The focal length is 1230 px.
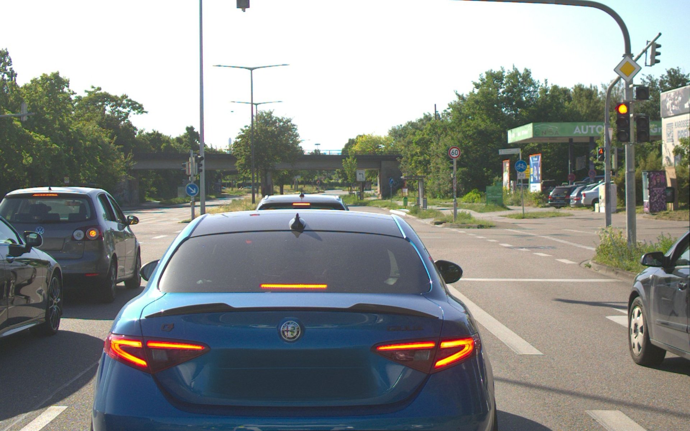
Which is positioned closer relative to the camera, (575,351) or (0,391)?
(0,391)

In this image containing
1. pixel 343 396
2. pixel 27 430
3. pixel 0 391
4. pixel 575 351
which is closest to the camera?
pixel 343 396

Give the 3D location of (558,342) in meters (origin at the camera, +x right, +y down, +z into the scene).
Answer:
(2.24, 1.35, 12.76)

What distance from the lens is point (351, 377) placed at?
505 centimetres

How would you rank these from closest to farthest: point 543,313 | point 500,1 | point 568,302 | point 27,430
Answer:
point 27,430 → point 543,313 → point 568,302 → point 500,1

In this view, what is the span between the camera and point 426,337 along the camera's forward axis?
509cm

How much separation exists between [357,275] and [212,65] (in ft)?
187

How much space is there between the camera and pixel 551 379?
10251 millimetres

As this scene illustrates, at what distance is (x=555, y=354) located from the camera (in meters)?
11.9

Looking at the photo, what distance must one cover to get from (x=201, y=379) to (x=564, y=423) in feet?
12.6

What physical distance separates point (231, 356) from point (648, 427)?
4.20m

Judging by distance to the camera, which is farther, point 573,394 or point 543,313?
point 543,313

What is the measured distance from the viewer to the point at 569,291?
19570mm

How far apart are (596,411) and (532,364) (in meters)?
2.36

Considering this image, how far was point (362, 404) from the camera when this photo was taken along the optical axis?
198 inches

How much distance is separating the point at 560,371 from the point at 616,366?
2.26ft

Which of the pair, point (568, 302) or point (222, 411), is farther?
point (568, 302)

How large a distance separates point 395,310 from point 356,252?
353 mm

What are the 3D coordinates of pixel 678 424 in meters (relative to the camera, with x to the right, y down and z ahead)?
(2.24, 1.42, 8.24)

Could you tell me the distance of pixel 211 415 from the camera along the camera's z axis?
504cm

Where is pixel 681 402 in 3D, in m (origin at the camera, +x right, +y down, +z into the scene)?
(2.54, 1.42, 9.23)

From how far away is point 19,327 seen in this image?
10787 millimetres

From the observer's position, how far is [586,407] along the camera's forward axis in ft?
28.9
